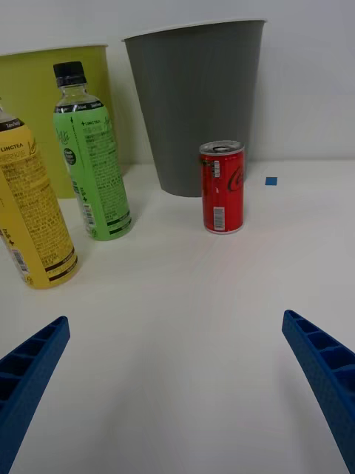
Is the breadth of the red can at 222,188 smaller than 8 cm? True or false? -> True.
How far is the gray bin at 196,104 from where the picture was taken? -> About 38.8 cm.
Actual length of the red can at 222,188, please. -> About 11.2 cm.
